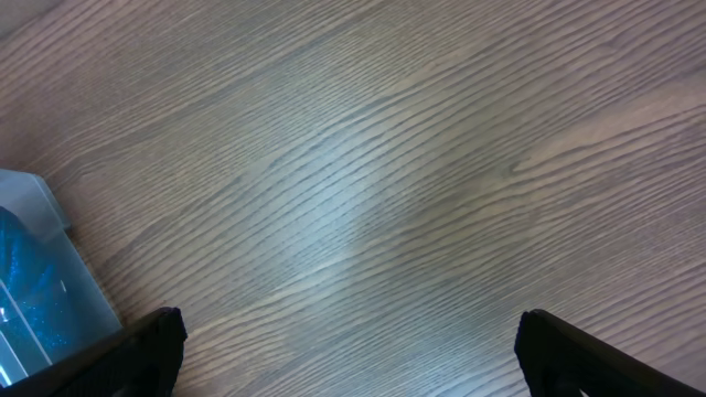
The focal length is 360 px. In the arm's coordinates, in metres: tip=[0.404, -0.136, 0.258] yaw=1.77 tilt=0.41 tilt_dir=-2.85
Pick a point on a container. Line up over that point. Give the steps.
Container: pixel (45, 288)
Spot straight below the gripper: (361, 226)
Offset right in the picture ≈ -0.290 m
Offset up in the picture ≈ -0.055 m
Picture right, in the arm's axes = (cos(yaw), sin(yaw)) = (cos(1.77), sin(1.77)) = (-0.198, 0.980)
Picture up, in the arm's axes = (-sin(yaw), cos(yaw)) = (-0.980, -0.198)
Move = offset right · picture right + offset up · picture up = -0.290 · (-0.198, 0.980) + (-0.055) · (-0.980, -0.198) = (0.111, -0.273) m
New position = tip + move = (0.404, -0.136) + (0.111, -0.273) = (0.515, -0.409) m
Distance to move = √(0.111² + (-0.273)²) = 0.295 m
Lined up to begin with (within 0.02 m)? 0.295 ≥ 0.02, so no
